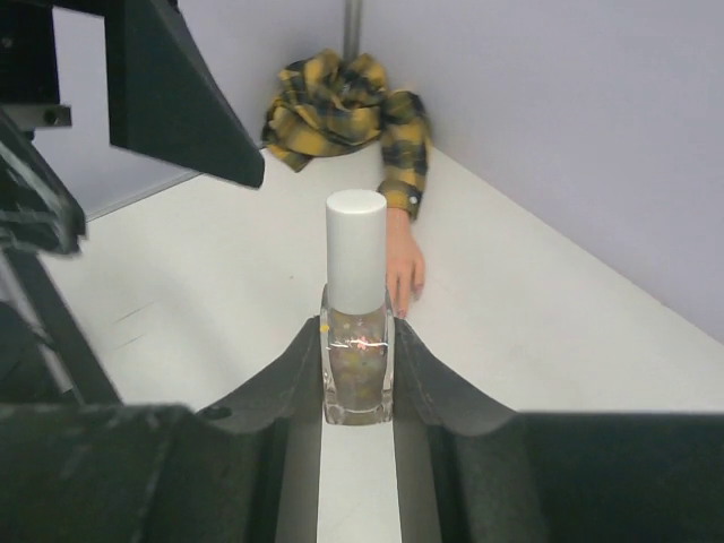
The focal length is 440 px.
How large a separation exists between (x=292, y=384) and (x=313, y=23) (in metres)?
0.912

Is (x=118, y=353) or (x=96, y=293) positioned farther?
(x=96, y=293)

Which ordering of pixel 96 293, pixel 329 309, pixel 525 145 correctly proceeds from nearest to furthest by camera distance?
pixel 329 309 → pixel 96 293 → pixel 525 145

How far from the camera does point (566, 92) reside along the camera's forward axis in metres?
0.652

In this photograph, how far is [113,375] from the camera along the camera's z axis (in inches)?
21.56

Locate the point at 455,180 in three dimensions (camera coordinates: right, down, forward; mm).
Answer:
(176, -185, 844)

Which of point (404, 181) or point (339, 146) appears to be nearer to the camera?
point (404, 181)

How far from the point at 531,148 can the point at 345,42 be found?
456mm

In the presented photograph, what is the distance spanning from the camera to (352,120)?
0.795 meters

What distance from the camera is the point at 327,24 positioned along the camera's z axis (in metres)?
0.866

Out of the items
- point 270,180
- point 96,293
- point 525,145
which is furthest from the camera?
point 270,180

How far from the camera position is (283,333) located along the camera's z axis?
605mm

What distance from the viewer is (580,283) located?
0.708 metres

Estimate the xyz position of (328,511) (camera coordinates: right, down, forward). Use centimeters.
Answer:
(-3.7, 25.2, 47.1)

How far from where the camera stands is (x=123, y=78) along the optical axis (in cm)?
18.0

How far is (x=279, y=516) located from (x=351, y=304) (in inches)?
2.37

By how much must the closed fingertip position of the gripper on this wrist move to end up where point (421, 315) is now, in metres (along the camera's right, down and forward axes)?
(0.086, 0.038, 0.495)

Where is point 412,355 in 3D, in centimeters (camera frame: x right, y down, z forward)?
(1.2, 1.9, 10.8)

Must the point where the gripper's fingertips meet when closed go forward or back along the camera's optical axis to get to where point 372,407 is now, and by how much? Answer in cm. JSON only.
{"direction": "back", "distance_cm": 2.5}

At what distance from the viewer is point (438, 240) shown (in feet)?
2.433

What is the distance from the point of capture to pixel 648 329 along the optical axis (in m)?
0.660

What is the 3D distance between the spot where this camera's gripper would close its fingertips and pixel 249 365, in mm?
456

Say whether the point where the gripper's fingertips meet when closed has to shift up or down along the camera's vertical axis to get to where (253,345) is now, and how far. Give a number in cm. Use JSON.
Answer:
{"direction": "down", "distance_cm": 7.4}

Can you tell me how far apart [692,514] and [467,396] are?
5.5 centimetres

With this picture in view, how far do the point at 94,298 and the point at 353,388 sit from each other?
0.620m

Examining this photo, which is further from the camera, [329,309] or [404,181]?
[404,181]

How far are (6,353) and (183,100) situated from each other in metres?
0.417
